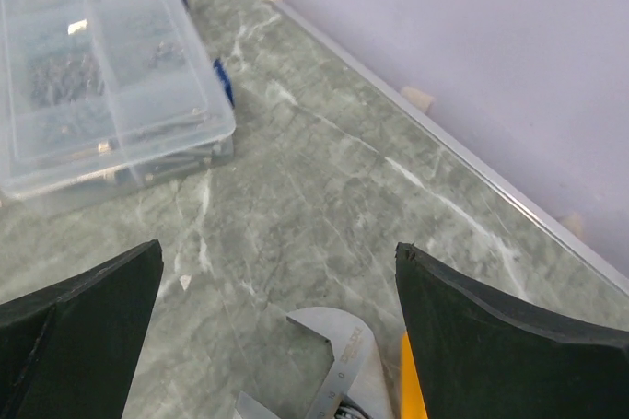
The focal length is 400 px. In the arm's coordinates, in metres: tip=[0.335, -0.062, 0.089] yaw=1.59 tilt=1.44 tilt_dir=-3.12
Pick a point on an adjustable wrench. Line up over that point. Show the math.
Adjustable wrench: at (353, 397)
Spot straight below the gripper: (281, 317)
Error right in the image ≈ 0.035 m
Error up in the image ≈ -0.041 m
Image right, in the arm's axes = (cos(yaw), sin(yaw)) = (cos(1.59), sin(1.59)) = (-0.019, 1.000)
Image up, in the arm's axes = (-sin(yaw), cos(yaw)) = (-1.000, -0.019)
Move = error right × image right + error up × image up = 0.035 × (-0.019, 1.000) + (-0.041) × (-1.000, -0.019) = (0.040, 0.036) m
Target = tip + move = (0.335, -0.062) + (0.040, 0.036) = (0.375, -0.026) m
Distance to move = √(0.040² + 0.036²) = 0.054 m
Lined up to begin with (within 0.02 m)? 0.054 ≥ 0.02, so no
